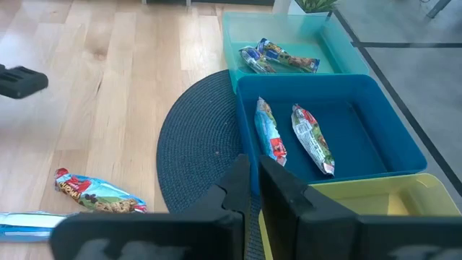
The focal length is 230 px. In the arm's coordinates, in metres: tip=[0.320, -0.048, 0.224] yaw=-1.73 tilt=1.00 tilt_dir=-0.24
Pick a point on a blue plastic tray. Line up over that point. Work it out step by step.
Blue plastic tray: at (372, 146)
Where the gripper would land: (215, 251)
Offset right in the picture ≈ 0.285 m
Offset up in the picture ≈ 0.178 m
Picture right, in the arm's axes = (cos(yaw), sin(yaw)) = (cos(-1.73), sin(-1.73)) = (-0.159, -0.987)
Picture up, in the arm's axes = (-sin(yaw), cos(yaw)) = (0.987, -0.159)
Move = offset right · picture right + offset up · picture up = 0.285 · (-0.159, -0.987) + 0.178 · (0.987, -0.159) = (0.130, -0.310) m
Goal = tip + move = (0.320, -0.048) + (0.130, -0.310) = (0.450, -0.358) m
Distance to move = √(0.130² + (-0.310)²) = 0.336 m
Lined up to begin with (within 0.02 m)? 0.336 ≥ 0.02, so no
